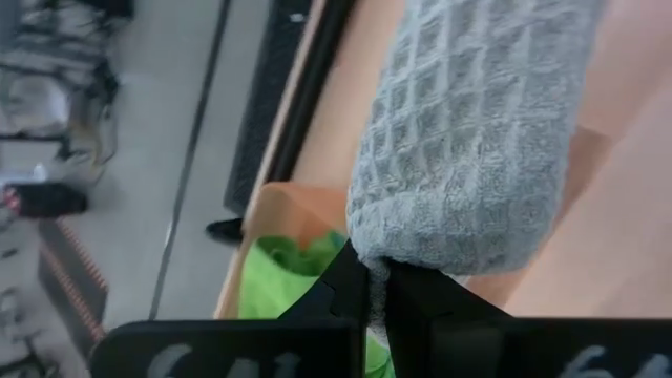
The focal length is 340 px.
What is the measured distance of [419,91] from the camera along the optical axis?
8.9 centimetres

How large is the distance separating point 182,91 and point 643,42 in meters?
2.007

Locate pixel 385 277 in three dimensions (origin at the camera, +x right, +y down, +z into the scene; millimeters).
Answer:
(12, 21, 84)

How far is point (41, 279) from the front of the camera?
11.018 feet

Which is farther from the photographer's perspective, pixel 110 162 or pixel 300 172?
pixel 110 162

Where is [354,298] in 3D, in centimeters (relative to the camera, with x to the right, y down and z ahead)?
(0.3, 2.0, 6.5)

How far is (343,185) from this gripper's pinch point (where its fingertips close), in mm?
212

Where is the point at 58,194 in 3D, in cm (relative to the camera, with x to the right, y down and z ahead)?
(-222.3, 1.7, 266.2)

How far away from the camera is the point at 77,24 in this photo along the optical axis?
226.4 centimetres

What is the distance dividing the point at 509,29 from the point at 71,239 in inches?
145.12

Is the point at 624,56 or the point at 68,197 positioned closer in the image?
the point at 624,56

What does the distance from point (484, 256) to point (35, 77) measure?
11.650ft

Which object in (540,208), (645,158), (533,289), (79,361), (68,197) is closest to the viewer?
(540,208)

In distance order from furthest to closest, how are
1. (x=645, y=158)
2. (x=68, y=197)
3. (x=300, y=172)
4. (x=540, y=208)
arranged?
(x=68, y=197) > (x=300, y=172) > (x=645, y=158) > (x=540, y=208)

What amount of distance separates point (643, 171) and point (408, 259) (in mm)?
206

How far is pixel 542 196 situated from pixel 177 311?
7.955ft

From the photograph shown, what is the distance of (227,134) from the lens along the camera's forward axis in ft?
5.480

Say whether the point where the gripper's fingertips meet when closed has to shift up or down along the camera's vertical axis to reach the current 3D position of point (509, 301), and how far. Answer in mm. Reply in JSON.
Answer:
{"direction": "down", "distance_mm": 61}

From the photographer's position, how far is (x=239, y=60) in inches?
61.55

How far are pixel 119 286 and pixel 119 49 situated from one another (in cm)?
169.3

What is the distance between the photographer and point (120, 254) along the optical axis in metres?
2.486

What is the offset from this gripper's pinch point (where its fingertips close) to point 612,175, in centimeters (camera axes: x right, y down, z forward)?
(15.9, -2.9, 9.9)

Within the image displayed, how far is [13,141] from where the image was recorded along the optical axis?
2.697 meters

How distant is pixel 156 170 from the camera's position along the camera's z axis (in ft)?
6.850

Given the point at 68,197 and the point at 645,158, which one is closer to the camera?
the point at 645,158

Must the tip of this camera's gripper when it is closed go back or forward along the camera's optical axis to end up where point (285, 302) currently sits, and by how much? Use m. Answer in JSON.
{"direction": "forward", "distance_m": 0.171}

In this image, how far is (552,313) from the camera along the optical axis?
0.768 feet
